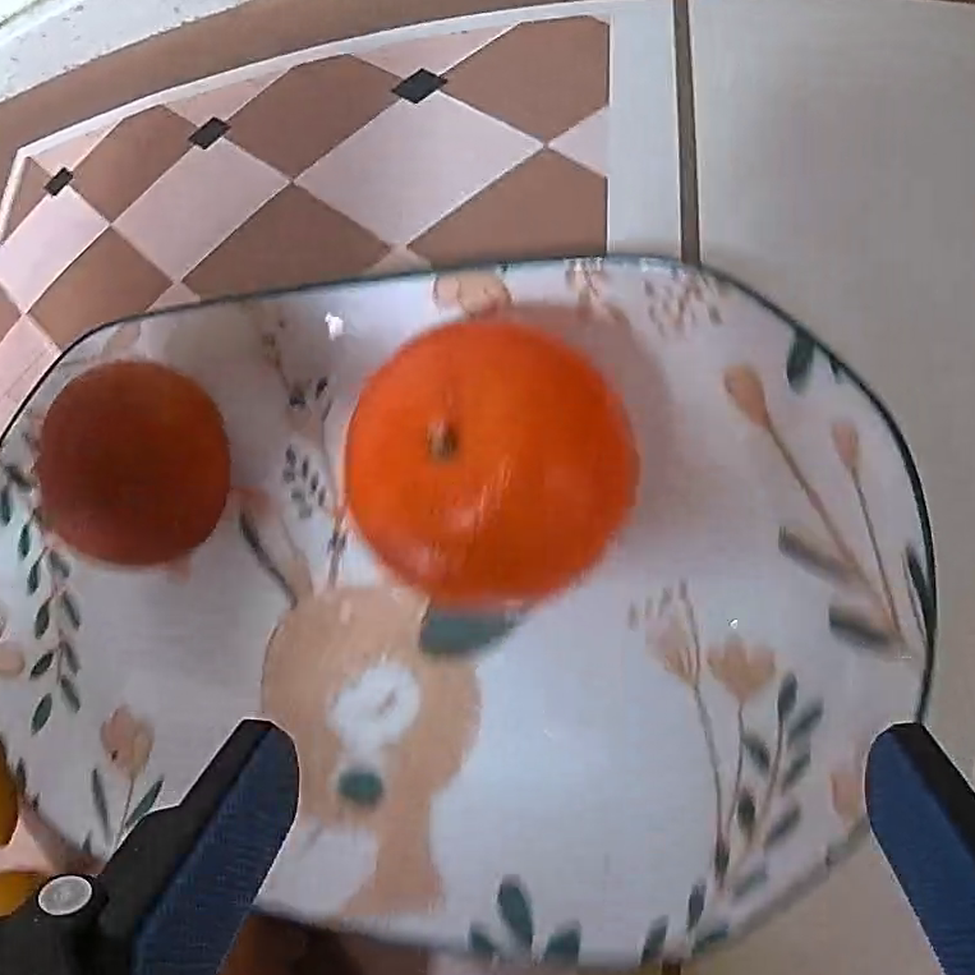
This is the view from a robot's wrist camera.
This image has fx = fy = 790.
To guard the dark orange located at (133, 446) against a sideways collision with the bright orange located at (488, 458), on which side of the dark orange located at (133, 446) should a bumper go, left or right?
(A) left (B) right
(B) right
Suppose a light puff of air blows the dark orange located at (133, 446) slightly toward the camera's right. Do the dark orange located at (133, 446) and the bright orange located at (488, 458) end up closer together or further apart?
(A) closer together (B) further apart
(A) closer together
